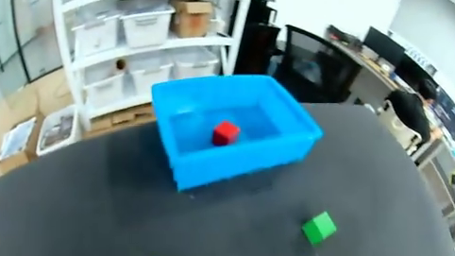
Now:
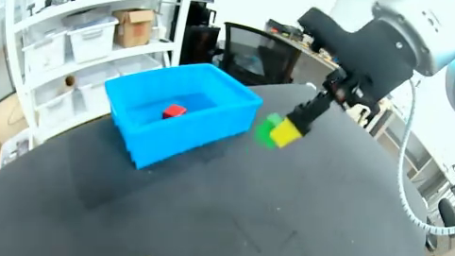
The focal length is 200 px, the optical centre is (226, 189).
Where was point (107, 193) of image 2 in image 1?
[143, 212]
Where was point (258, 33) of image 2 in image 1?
[318, 40]
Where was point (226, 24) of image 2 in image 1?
[287, 26]
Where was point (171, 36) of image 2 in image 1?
[229, 30]
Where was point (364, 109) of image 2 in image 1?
[416, 135]
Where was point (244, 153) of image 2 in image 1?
[293, 187]
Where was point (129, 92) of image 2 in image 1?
[178, 100]
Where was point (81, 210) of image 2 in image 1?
[115, 225]
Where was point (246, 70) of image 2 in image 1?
[304, 77]
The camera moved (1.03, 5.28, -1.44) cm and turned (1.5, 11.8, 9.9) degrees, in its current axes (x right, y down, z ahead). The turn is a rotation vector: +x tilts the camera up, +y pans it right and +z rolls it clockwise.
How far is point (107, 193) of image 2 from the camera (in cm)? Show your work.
Match in image 1: (143, 212)
Lens distortion: too large to triangulate
Estimated depth ≈ 22.7 cm
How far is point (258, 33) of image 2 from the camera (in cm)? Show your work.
Match in image 1: (318, 40)
Lens distortion: too large to triangulate
Estimated depth ≈ 77.6 cm
